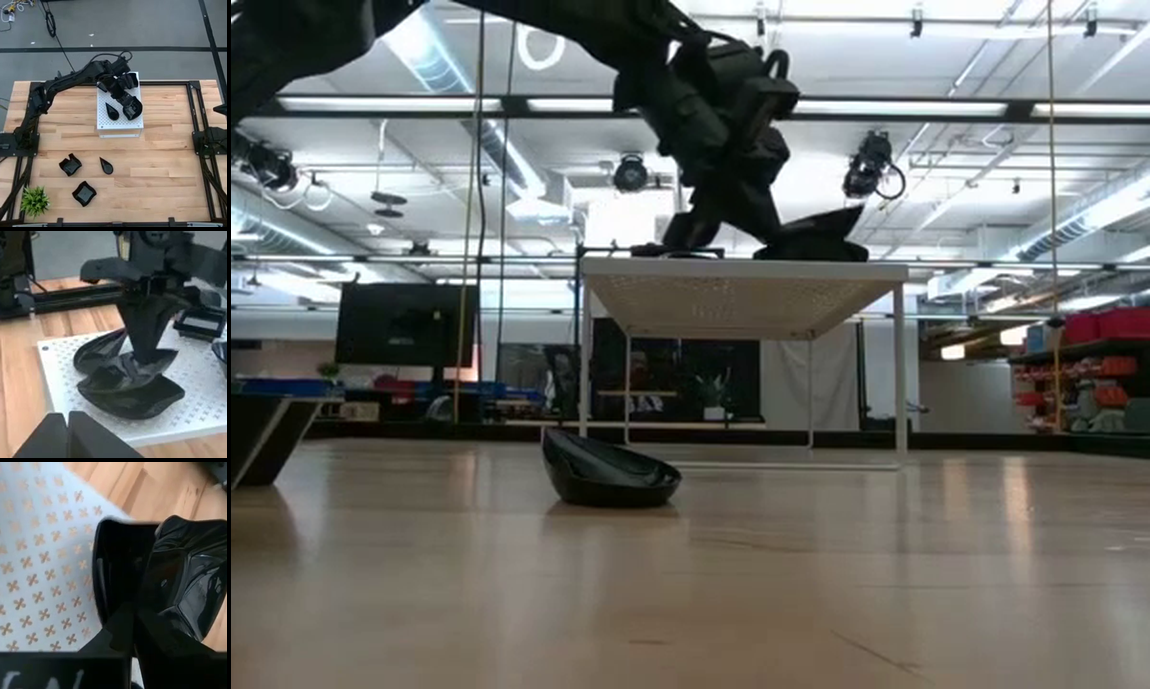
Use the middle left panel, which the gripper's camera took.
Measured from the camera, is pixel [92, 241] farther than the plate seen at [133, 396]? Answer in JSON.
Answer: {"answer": true}
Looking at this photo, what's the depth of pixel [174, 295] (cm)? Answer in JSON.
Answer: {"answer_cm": 48}
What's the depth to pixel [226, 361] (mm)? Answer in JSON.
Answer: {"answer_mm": 496}
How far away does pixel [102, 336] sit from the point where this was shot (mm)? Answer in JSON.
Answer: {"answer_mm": 565}
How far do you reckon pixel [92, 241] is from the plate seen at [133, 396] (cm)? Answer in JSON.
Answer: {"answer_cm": 326}
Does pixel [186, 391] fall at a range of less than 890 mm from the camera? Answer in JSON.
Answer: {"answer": true}
